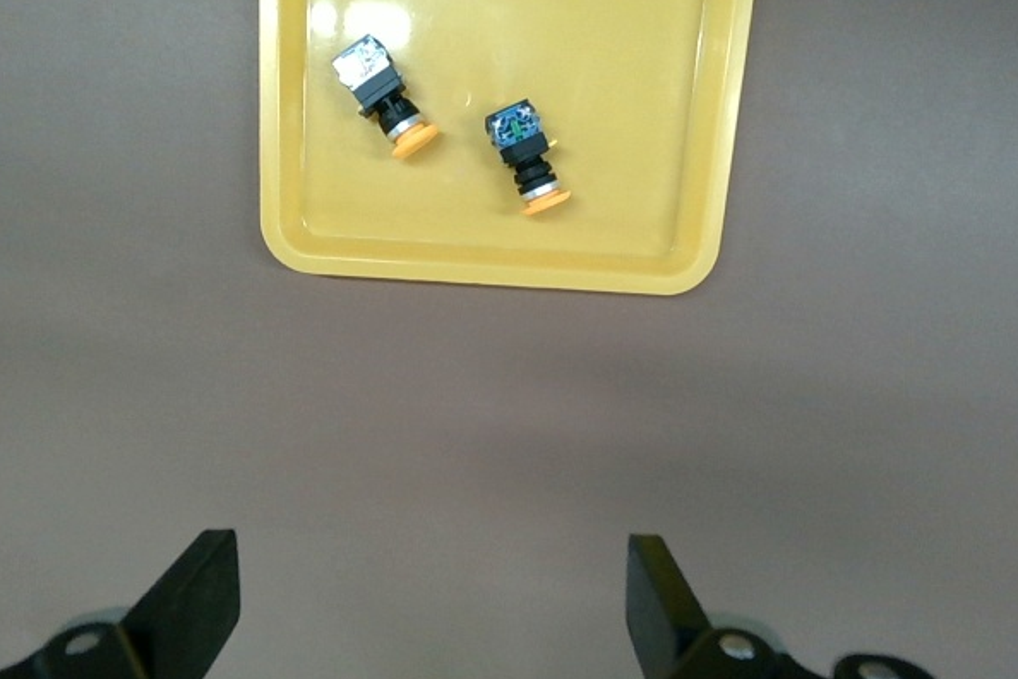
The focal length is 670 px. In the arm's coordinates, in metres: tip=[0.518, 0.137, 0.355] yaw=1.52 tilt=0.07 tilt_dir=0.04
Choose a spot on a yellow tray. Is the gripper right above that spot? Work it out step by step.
Yellow tray: pixel (593, 6)
Going straight down, the gripper lands at: (460, 300)
Gap right in the image ≈ 0.099 m
Gap up in the image ≈ 0.214 m
Image right, in the arm's axes = (cos(yaw), sin(yaw)) = (cos(1.52), sin(1.52)) = (0.051, 0.999)
Image up, in the arm's axes = (-sin(yaw), cos(yaw)) = (-0.999, 0.051)
Move = gap right × image right + gap up × image up = 0.099 × (0.051, 0.999) + 0.214 × (-0.999, 0.051) = (-0.209, 0.110) m
Target = tip + move = (0.518, 0.137) + (-0.209, 0.110) = (0.309, 0.247) m
Length of the move = √((-0.209)² + 0.110²) = 0.236 m
Lined up (within 0.02 m)? 0.236 ≥ 0.02, so no
